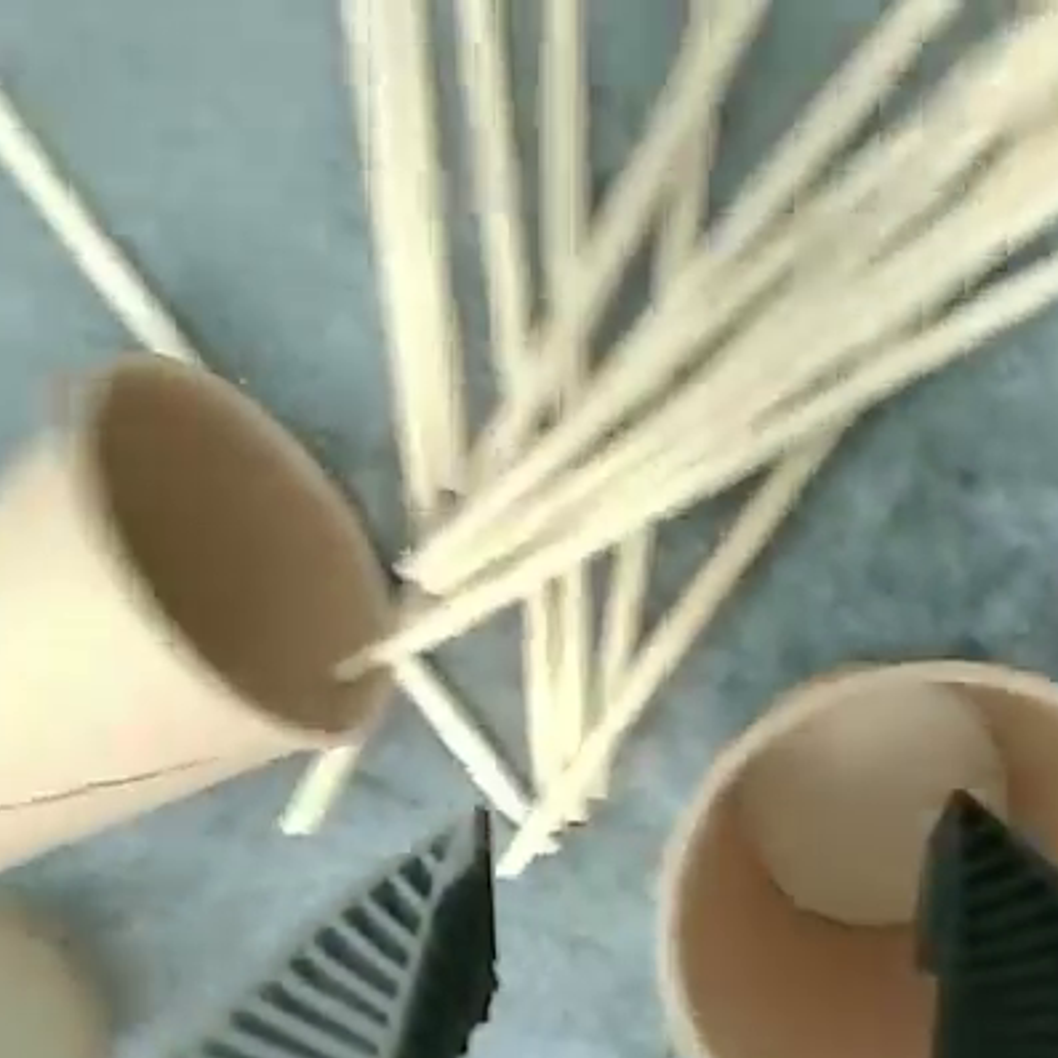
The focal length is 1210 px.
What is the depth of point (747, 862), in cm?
22.4
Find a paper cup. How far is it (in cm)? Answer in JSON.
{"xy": [118, 638], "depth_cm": 17.3}
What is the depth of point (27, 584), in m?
0.177
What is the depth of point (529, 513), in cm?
21.4
